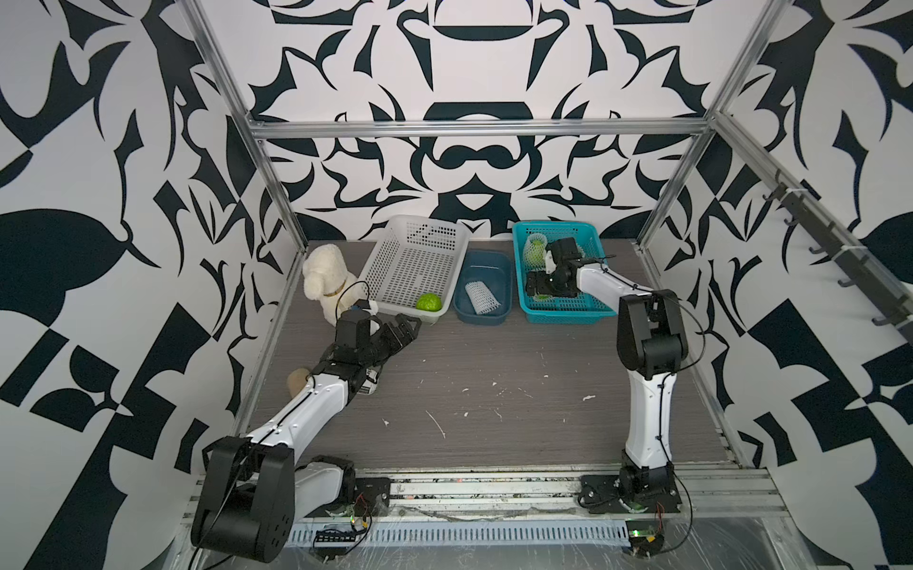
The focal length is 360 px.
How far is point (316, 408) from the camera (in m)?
0.530
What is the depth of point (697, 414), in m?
0.896
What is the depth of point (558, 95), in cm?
89.7
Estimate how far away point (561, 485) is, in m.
0.776
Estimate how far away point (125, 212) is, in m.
0.606
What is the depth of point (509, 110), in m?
0.932
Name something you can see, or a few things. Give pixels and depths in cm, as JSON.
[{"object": "right green circuit board", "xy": [644, 538], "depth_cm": 71.5}, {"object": "dark blue plastic tub", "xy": [495, 268], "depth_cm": 115.3}]
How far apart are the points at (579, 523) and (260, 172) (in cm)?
116.8
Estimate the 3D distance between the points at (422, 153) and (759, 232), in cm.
84.5
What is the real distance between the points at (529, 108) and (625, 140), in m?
0.294
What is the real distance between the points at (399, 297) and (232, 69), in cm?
69.3
